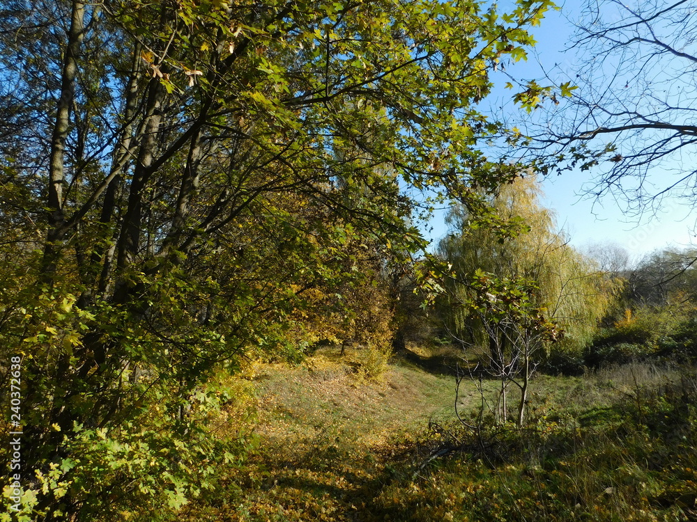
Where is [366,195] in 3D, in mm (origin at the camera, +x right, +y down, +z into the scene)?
(215, -789, 4402)

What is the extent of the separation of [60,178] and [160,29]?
1930 millimetres

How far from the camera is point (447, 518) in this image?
4199 millimetres

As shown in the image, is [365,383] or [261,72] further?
[365,383]

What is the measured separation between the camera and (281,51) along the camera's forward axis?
3.87m

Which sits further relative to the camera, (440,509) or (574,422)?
(574,422)

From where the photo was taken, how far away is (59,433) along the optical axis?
133 inches

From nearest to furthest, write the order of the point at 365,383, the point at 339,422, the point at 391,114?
the point at 391,114
the point at 339,422
the point at 365,383

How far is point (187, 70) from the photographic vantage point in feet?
7.29

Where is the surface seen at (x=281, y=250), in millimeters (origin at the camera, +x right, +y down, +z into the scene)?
(-932, -140, 5035)

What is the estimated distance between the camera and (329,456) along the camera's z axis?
7309mm

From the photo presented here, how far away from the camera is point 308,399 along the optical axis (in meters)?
11.9

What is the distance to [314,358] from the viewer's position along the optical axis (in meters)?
14.2

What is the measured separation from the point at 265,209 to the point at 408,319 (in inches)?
800

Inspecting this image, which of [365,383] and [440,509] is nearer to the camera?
[440,509]

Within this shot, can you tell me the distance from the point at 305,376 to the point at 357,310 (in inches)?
132

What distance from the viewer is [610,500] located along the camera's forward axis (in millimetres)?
3586

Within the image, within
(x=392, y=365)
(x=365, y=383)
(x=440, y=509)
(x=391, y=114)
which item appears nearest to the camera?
(x=391, y=114)

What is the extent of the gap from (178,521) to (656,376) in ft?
33.4

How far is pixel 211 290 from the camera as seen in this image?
3908mm

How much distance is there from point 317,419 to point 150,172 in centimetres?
862

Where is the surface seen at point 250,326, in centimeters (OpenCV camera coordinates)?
(-108, 72, 402)

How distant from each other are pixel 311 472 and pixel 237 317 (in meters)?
3.93
